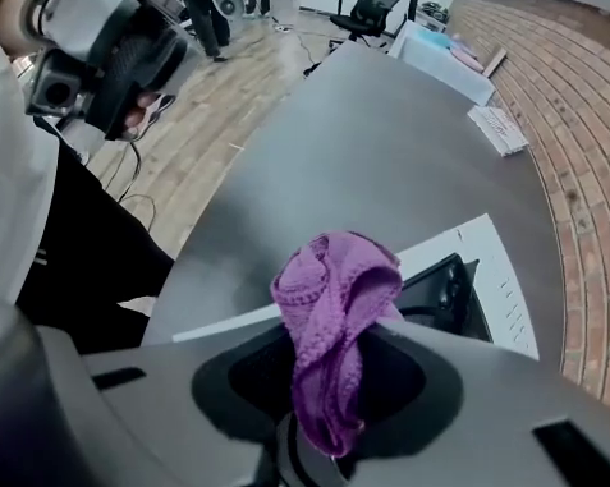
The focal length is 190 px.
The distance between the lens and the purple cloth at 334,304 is 8.2 cm.
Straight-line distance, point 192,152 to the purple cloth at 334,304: 144.8 cm.
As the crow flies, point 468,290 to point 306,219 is 18.7 cm.
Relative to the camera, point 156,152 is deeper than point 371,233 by 87.2 cm.
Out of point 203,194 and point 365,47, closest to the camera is point 365,47.
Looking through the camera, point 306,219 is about 23.9 cm away.
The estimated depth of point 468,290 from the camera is 12.2 cm.
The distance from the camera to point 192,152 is 113.4 cm.
